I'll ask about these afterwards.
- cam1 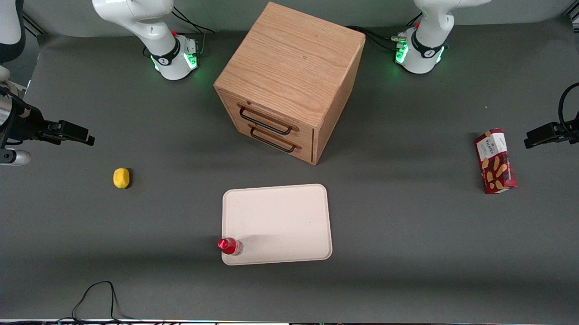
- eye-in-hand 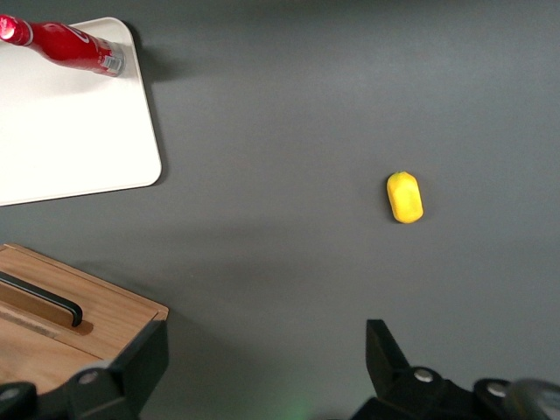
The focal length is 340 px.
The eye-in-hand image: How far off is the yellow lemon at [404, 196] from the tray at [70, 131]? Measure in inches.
22.3 in
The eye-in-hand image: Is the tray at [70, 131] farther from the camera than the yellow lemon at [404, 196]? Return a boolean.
true
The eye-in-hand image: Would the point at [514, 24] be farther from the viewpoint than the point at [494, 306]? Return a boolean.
false
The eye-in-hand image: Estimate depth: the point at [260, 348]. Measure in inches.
25.5 in
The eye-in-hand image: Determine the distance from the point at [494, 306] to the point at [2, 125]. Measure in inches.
36.1 in
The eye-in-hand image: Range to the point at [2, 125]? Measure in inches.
23.2 in
